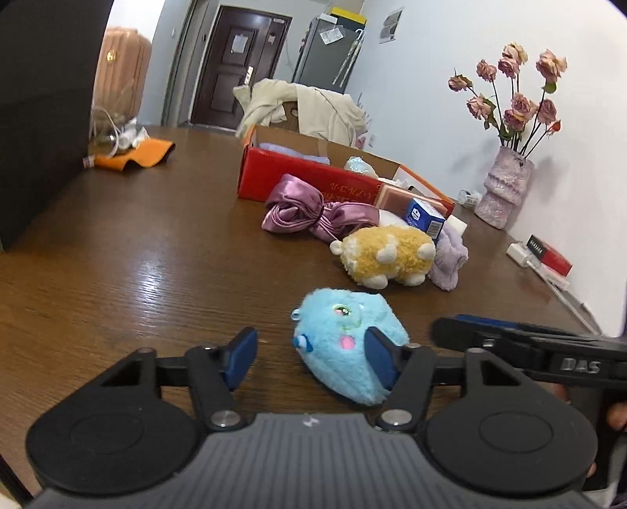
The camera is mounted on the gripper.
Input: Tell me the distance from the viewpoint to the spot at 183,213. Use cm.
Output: Maybe 30.0 cm.
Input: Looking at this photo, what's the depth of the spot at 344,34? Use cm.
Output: Close to 236.3 cm.
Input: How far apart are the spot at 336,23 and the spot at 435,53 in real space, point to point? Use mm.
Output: It comes to 1754 mm.
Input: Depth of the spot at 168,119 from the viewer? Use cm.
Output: Estimated at 331.4 cm.
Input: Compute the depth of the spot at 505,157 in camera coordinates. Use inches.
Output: I'd estimate 26.8 in.
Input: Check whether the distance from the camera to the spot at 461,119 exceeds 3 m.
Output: No
